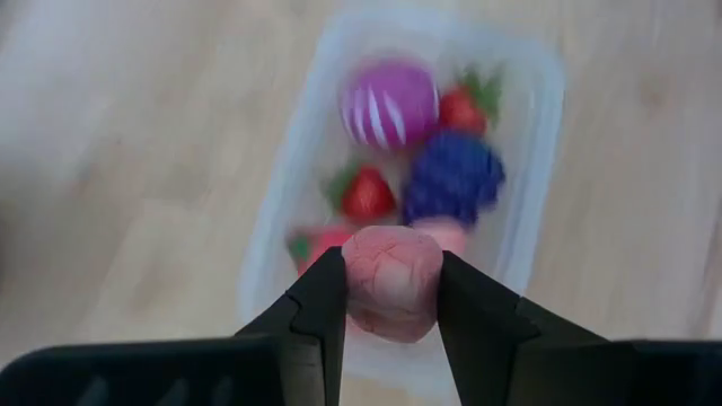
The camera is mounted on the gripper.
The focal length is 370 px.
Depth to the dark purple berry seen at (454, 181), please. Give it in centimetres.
About 17.6 cm from the camera.
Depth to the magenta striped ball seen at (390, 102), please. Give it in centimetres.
About 18.1 cm from the camera.
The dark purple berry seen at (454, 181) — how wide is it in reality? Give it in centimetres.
That'd be about 4.8 cm.
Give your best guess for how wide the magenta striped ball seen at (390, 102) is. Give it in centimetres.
Around 5.0 cm across.
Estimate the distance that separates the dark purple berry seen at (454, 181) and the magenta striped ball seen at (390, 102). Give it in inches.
2.0 in
